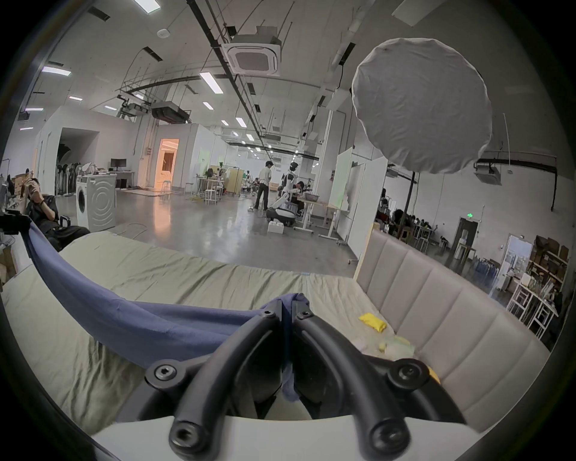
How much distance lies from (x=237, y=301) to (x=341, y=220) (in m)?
3.705

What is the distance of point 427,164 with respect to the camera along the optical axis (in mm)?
738

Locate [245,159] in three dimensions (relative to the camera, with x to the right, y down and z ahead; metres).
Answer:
(-1.851, -3.067, 6.790)

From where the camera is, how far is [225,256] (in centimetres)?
215.5

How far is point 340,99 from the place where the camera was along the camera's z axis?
3.246 metres

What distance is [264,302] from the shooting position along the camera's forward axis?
27.00 inches

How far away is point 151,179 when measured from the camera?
5.517m

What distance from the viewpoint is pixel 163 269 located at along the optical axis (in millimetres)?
697

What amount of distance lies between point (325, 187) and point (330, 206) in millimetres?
1846

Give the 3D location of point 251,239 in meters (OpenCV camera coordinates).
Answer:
(-0.640, 0.155, 2.925)

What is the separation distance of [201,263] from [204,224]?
268.4cm

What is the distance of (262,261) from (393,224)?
9.754ft

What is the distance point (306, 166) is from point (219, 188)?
142.97 inches

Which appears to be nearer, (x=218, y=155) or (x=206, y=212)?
(x=206, y=212)

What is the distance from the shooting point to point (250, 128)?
6.708m

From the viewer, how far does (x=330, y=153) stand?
5.309 meters

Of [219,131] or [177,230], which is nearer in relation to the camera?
[177,230]

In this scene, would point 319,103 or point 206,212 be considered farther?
point 319,103

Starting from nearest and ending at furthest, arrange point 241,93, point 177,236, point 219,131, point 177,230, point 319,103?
point 177,236, point 177,230, point 241,93, point 319,103, point 219,131

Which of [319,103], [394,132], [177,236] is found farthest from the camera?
[319,103]

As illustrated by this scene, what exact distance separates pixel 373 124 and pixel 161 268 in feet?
4.602

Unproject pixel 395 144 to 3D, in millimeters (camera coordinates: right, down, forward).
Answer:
(633, -508, 793)

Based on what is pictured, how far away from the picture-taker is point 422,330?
0.420 meters
